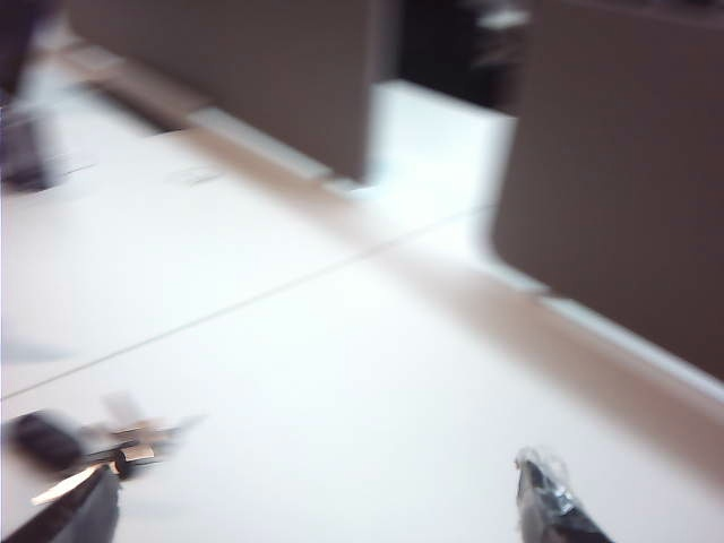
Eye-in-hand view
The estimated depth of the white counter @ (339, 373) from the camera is 49.4 centimeters.
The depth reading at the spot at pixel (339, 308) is 58.2 centimeters.
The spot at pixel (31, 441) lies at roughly 37.6 centimeters from the camera.
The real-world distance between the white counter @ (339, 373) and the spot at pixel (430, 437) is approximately 10.5 centimeters.
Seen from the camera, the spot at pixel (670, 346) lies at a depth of 54.7 centimeters.
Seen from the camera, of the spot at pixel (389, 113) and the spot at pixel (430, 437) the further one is the spot at pixel (389, 113).
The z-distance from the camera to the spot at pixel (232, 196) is 78.9 centimeters.
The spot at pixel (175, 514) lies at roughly 35.8 centimeters from the camera.
